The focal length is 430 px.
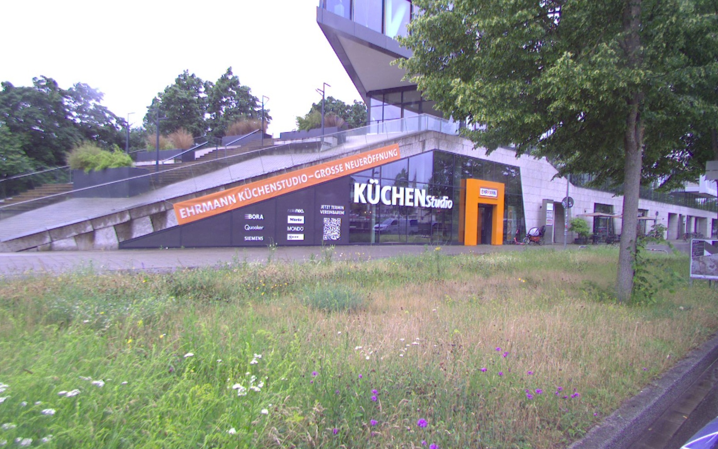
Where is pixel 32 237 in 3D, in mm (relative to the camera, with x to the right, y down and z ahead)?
(-10236, 387, 13269)

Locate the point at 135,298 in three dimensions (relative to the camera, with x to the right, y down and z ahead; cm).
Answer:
(-283, 90, 540)

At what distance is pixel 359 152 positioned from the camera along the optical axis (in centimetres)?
2139

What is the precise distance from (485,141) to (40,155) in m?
38.7

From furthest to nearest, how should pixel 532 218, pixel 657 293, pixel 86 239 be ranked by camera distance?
1. pixel 532 218
2. pixel 86 239
3. pixel 657 293

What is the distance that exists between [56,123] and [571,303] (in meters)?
45.3

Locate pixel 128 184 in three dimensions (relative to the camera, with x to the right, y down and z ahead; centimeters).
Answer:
(-934, -153, 1727)

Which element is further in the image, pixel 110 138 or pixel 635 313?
pixel 110 138

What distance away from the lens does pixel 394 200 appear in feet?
74.8

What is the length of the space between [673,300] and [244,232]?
14405 millimetres

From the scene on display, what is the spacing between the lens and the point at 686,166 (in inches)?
669

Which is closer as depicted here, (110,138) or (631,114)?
(631,114)

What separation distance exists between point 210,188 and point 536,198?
25.4 meters

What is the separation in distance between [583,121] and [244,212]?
12717mm

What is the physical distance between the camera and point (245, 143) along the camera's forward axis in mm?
28610

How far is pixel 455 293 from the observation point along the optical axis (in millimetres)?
7948

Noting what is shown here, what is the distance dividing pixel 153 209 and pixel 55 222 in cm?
301

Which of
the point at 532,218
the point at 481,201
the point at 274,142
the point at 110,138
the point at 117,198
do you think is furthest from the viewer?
the point at 110,138

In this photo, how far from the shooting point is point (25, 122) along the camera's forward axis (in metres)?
32.9

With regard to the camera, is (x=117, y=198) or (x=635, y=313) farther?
(x=117, y=198)

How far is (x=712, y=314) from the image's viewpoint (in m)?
6.68

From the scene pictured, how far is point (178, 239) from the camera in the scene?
52.7ft

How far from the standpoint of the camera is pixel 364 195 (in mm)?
21495
